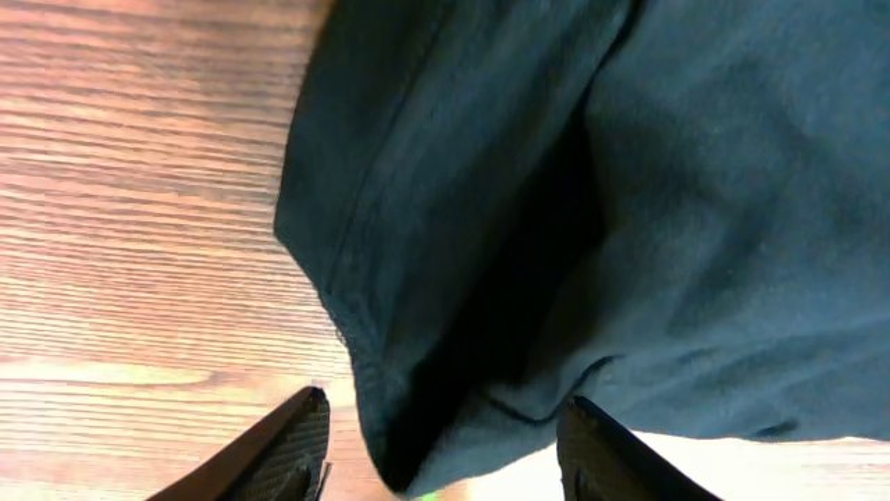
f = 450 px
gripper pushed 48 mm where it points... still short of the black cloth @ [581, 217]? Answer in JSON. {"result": false}
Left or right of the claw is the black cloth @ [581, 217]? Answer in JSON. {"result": "right"}
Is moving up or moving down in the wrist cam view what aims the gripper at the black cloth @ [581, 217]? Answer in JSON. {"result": "up"}
